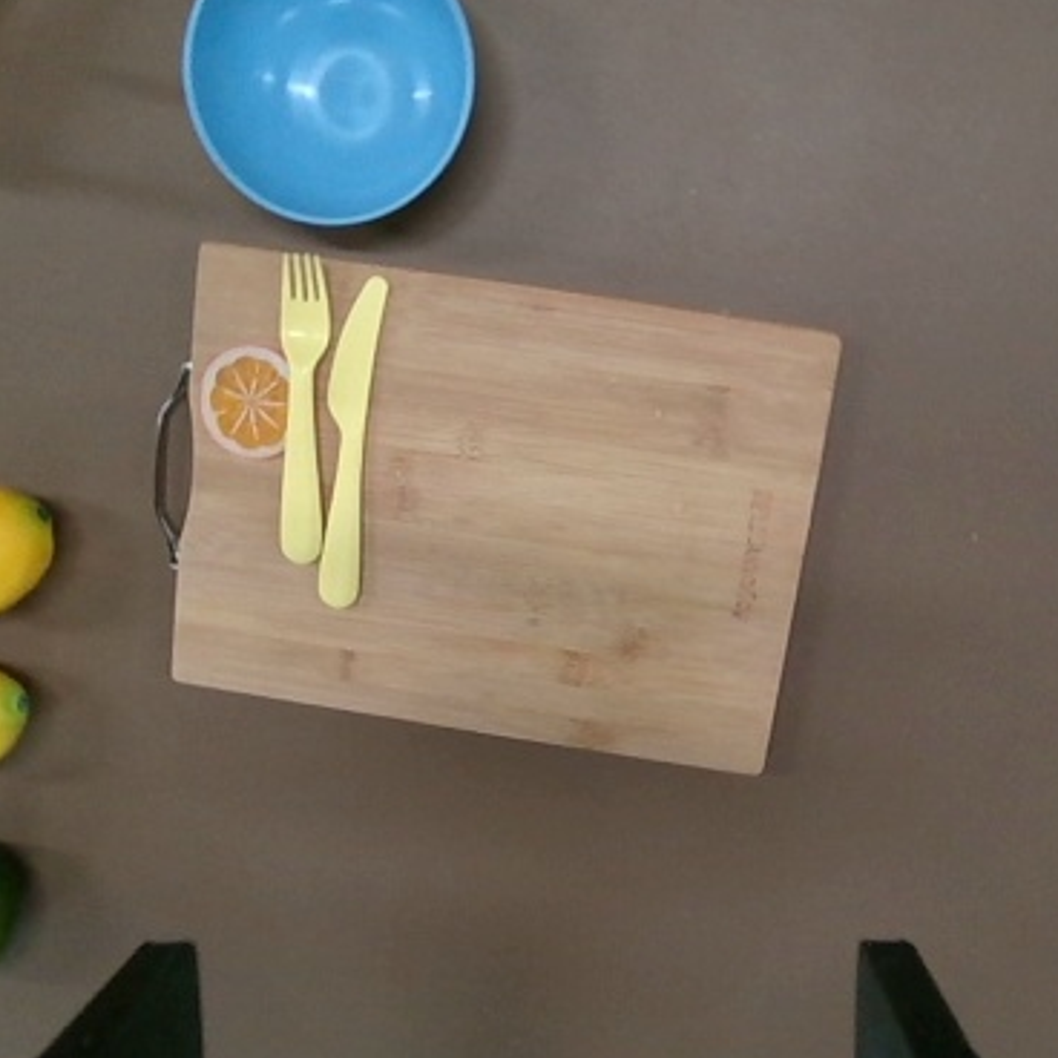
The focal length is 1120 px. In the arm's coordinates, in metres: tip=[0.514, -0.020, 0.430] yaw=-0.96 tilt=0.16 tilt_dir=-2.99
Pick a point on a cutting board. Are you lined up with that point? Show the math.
Cutting board: pixel (587, 475)
Where the gripper would land: (639, 474)
Error right in the image ≈ -0.027 m
Error up in the image ≈ 0.000 m
Image right, in the arm's axes = (cos(yaw), sin(yaw)) = (cos(-0.96), sin(-0.96)) = (0.574, -0.819)
Image up, in the arm's axes = (-sin(yaw), cos(yaw)) = (0.819, 0.574)
Move = error right × image right + error up × image up = -0.027 × (0.574, -0.819) + 0.000 × (0.819, 0.574) = (-0.015, 0.022) m
Target = tip + move = (0.514, -0.020) + (-0.015, 0.022) = (0.499, 0.002) m
Distance to move = √((-0.015)² + 0.022²) = 0.027 m
Lined up (within 0.02 m)? 0.027 ≥ 0.02, so no
